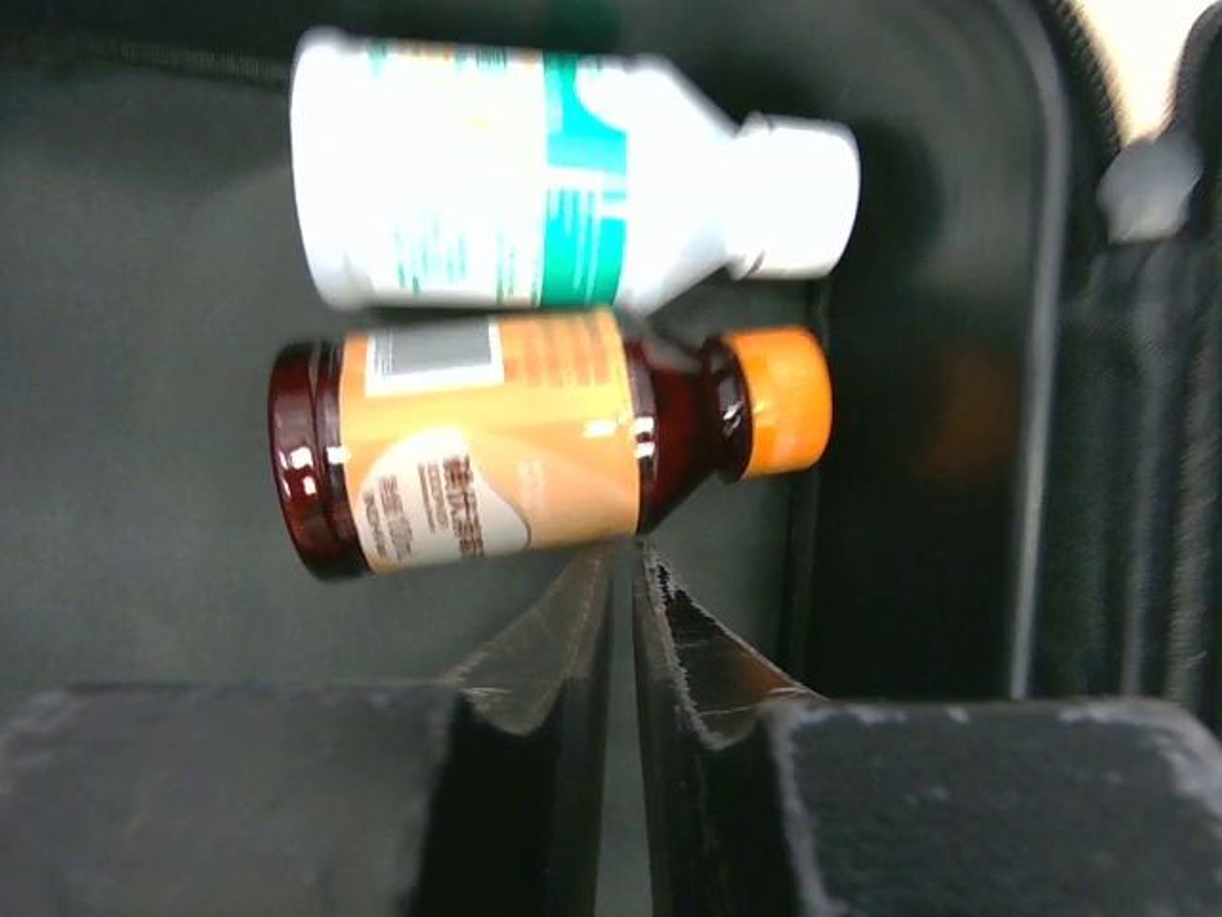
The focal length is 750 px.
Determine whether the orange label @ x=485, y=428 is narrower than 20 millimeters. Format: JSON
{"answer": false}
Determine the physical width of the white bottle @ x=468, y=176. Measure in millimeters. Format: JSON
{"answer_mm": 41}
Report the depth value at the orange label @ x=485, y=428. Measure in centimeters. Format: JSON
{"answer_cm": 12.0}
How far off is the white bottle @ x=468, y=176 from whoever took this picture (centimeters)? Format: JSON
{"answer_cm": 12.0}
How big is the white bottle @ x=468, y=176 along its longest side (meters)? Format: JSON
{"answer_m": 0.097}
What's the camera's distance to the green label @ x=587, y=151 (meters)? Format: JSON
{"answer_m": 0.122}
